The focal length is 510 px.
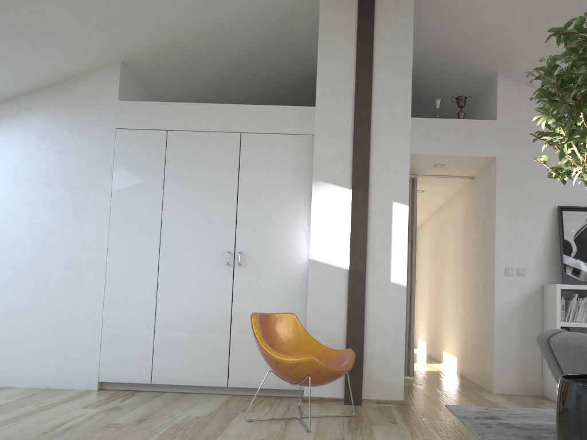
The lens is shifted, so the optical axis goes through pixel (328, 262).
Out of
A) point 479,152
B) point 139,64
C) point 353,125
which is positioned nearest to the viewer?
point 353,125

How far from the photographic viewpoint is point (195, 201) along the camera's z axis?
172 inches

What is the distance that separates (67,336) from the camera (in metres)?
4.29

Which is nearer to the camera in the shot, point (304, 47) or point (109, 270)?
point (109, 270)

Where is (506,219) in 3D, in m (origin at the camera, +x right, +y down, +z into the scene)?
(1.73, -0.42, 4.97)

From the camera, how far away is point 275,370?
3380 millimetres

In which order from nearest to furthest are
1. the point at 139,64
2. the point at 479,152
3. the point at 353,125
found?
1. the point at 353,125
2. the point at 139,64
3. the point at 479,152

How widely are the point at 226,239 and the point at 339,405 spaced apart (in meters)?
1.66

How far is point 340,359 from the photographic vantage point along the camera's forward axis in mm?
3662

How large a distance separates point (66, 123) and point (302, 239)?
7.56 feet

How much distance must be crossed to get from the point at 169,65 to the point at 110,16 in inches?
36.4

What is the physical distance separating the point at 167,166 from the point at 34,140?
1193mm

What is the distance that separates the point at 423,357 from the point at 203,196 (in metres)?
4.79

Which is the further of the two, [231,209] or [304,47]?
[304,47]

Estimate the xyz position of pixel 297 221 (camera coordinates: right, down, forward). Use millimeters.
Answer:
(-264, -348, 4341)

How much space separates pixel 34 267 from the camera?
434 cm

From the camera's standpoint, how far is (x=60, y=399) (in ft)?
12.7

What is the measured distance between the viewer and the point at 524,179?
4994 millimetres

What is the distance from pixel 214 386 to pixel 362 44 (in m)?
3.12

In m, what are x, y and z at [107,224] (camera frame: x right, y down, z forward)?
(-1.90, -0.33, 4.36)

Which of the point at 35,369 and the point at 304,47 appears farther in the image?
the point at 304,47

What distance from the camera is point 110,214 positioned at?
437cm

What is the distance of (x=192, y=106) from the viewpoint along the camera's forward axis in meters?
4.43
